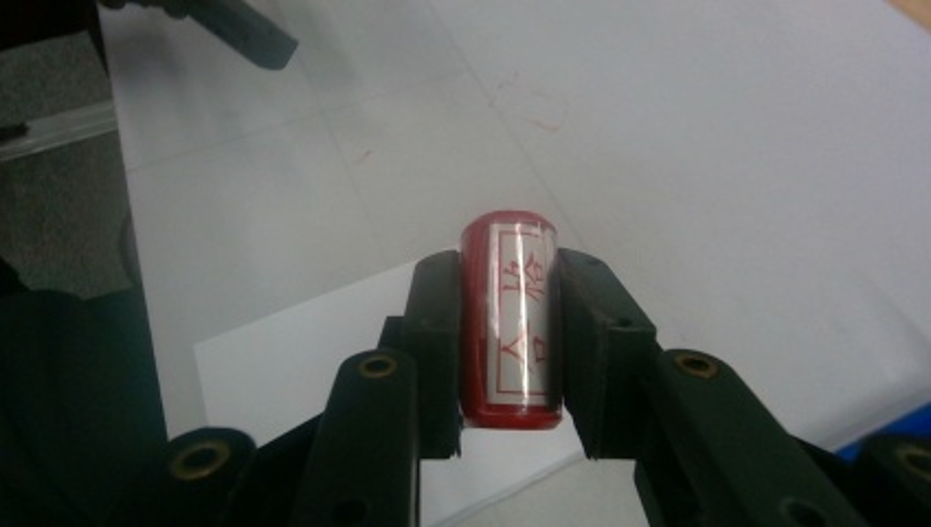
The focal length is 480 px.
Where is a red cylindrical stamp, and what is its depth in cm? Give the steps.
Pixel: (512, 389)
Endpoints: (511, 211), (511, 427)
Apparent size = 427 − 211 = 216 px
Physical size ≈ 4.2 cm
Depth = focal length × physical size ÷ apparent size = 480 × 4.2 ÷ 216 = 9.3 cm
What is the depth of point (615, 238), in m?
0.238
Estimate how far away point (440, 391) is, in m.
0.077
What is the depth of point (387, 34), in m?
0.302
